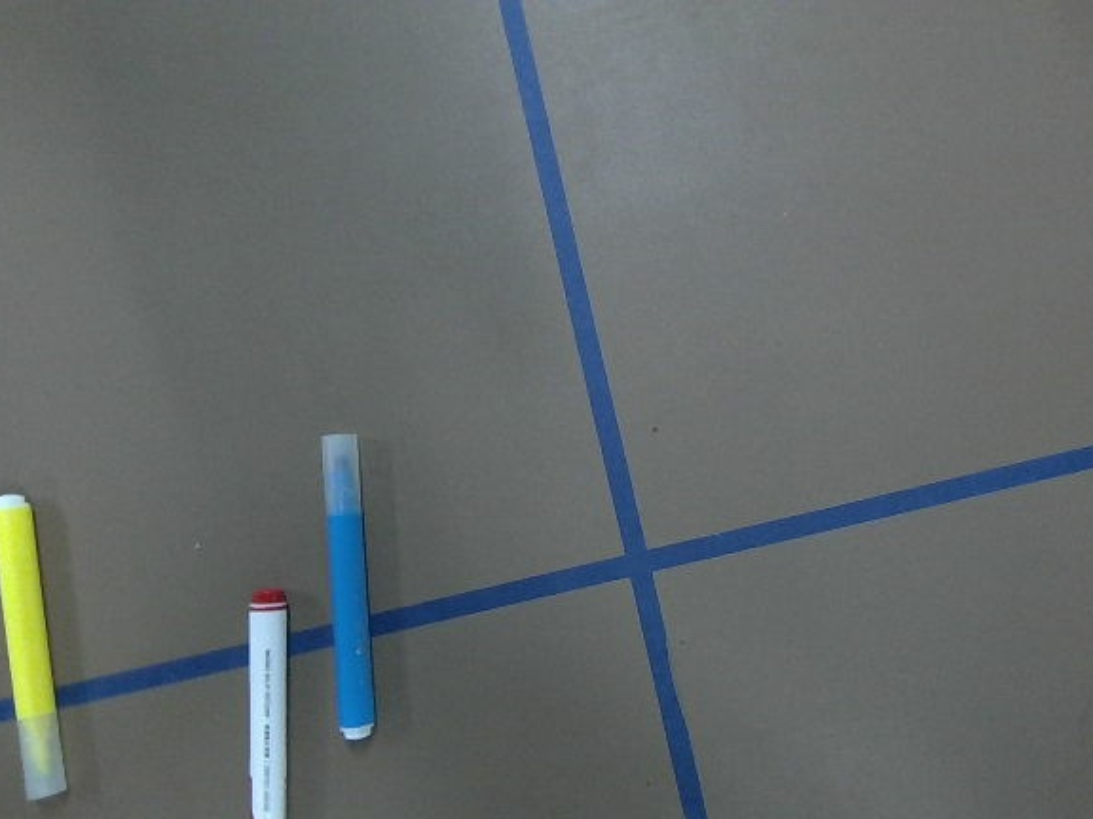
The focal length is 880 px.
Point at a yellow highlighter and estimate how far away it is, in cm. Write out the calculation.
Position in the image: (14, 539)
Endpoints: (9, 494), (46, 795)
Apparent size = sqrt((46 - 9)^2 + (795 - 494)^2) = 303 px
Physical size ≈ 13.4 cm
Depth = focal length * physical size / apparent size = 880 * 13.4 / 303 = 38.9 cm
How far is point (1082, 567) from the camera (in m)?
0.387
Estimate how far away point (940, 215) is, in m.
0.396
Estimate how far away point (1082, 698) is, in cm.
38.4
